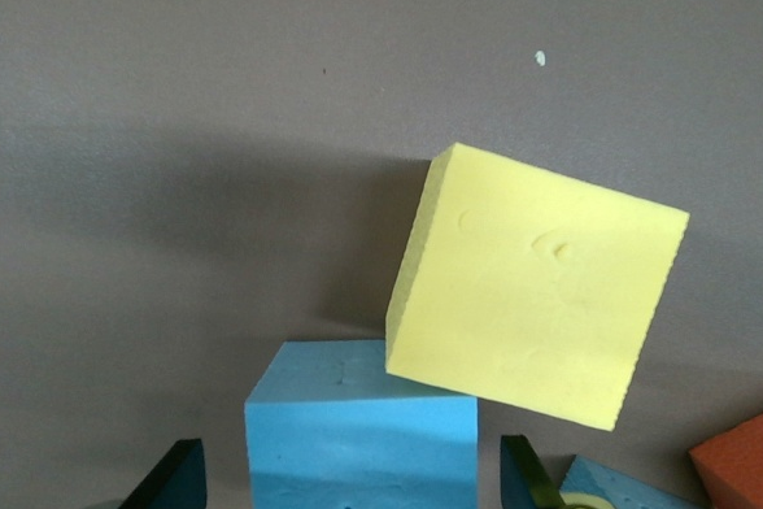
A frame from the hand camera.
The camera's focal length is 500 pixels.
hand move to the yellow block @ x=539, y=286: right by 4.8 centimeters, up by 5.9 centimeters, back by 3.6 centimeters
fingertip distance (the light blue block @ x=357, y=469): 3.3 centimeters
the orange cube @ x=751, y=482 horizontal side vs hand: right
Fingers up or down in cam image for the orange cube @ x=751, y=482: down
